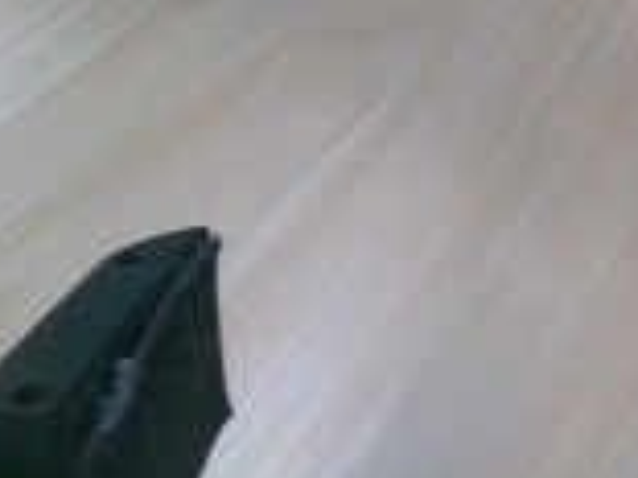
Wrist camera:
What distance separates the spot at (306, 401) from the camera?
About 0.169 m.
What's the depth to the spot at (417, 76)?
About 0.212 m.
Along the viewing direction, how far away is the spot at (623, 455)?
About 0.161 m.
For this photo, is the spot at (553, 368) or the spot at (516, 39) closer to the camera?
The spot at (553, 368).
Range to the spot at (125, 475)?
About 0.078 m.
